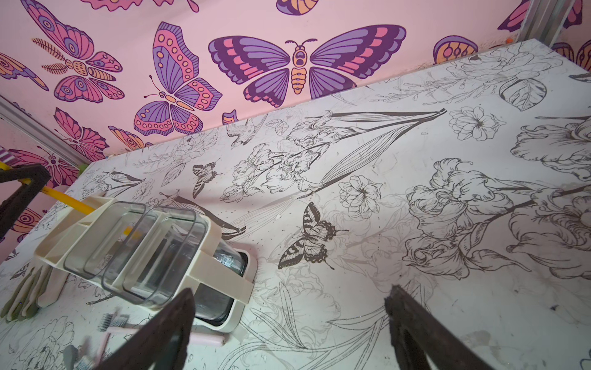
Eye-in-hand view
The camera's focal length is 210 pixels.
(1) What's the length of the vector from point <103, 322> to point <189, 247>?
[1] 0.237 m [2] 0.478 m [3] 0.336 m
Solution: 1
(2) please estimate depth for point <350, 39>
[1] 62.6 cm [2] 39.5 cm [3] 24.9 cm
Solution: 2
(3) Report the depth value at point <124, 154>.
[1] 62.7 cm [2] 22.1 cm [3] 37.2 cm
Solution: 1
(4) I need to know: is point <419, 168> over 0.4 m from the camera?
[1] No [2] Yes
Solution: 1
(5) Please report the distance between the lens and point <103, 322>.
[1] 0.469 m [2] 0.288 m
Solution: 2
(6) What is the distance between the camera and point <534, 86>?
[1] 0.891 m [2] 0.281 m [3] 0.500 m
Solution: 2
